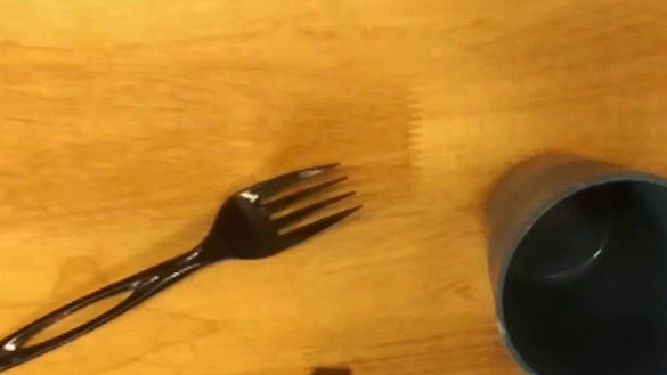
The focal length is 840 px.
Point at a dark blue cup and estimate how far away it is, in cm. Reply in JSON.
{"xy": [608, 241], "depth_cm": 34.5}
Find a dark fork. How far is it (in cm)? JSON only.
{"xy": [253, 231], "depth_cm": 32.8}
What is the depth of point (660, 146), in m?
0.337
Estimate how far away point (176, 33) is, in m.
0.304
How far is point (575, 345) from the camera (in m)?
0.308
